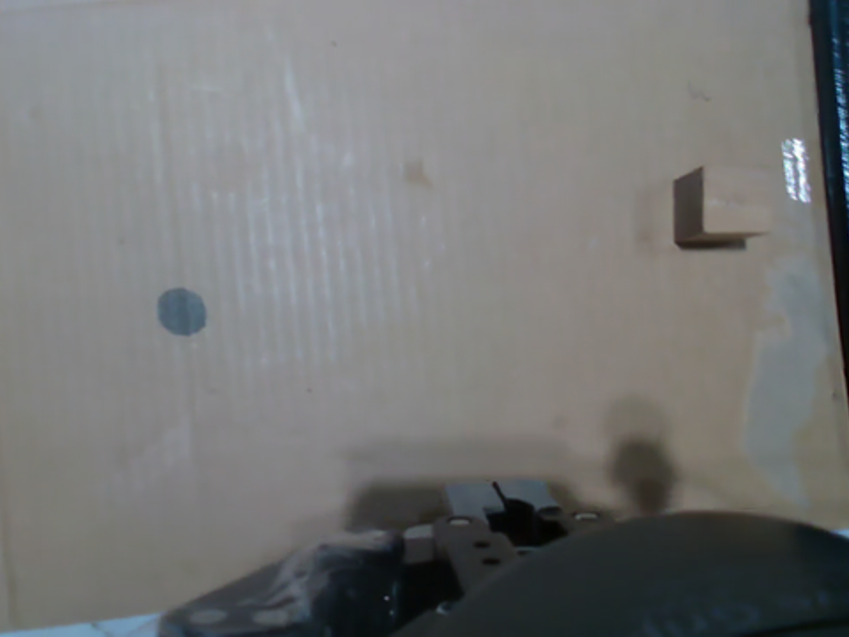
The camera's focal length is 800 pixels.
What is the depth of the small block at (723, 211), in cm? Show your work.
Real size ≈ 3.2 cm
Opposite edges: (723, 168), (723, 243)
Size in the image = 243 - 168 = 75 px
Depth = focal length · real size / size in the image = 800 · 3.2 / 75 = 34.1 cm
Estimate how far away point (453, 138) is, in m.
0.370
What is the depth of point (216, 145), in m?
0.364
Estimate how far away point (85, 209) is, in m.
0.361
